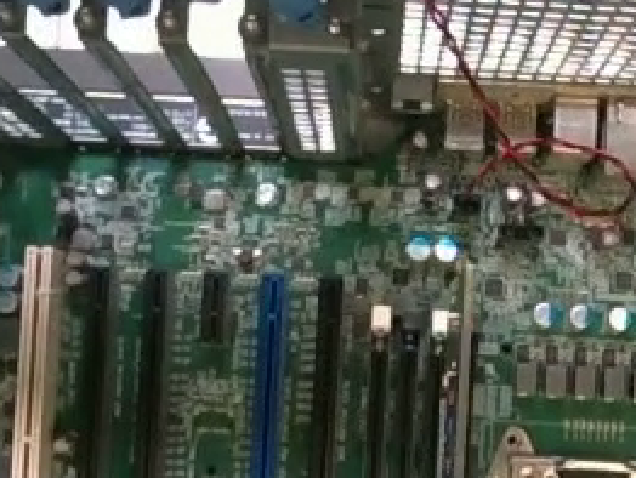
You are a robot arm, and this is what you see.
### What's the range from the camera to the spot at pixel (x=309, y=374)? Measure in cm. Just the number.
34.0

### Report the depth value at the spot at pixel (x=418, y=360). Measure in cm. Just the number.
33.5

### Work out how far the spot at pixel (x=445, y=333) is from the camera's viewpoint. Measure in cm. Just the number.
32.4

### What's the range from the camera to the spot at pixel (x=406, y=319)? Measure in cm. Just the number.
32.2

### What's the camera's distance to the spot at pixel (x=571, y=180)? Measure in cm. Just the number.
34.6

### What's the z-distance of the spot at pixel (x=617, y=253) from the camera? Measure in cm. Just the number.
34.2

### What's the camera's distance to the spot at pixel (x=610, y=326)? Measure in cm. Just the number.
33.1

